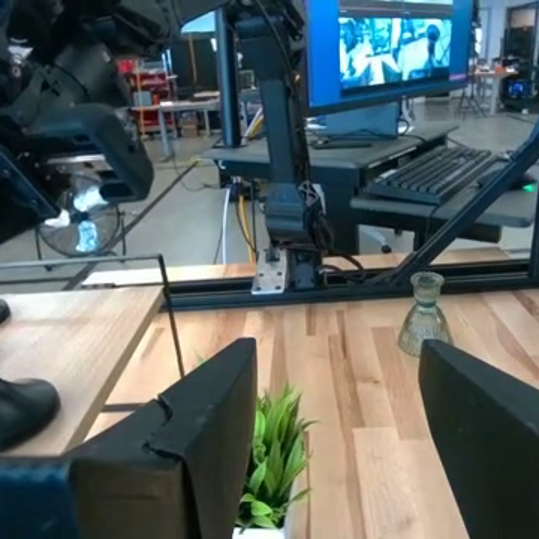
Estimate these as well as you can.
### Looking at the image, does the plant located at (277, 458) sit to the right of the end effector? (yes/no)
No.

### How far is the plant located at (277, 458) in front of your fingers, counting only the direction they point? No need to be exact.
17 cm along the approach axis.

